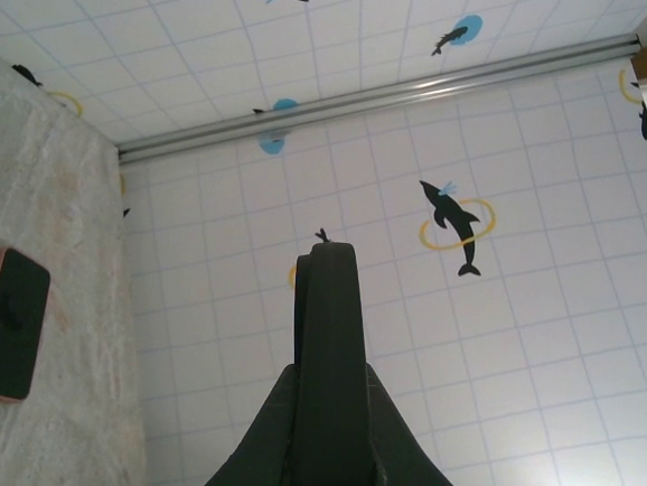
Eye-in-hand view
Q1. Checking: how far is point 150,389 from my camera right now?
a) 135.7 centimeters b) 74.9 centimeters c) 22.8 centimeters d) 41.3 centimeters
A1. b)

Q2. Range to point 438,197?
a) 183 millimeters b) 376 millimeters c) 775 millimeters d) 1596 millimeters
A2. c)

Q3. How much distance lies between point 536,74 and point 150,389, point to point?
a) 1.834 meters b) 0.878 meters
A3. b)

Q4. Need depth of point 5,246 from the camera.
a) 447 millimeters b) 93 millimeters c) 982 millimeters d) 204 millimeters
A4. a)

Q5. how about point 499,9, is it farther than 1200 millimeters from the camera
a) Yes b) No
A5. b)

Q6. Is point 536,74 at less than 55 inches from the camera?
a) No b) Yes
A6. b)

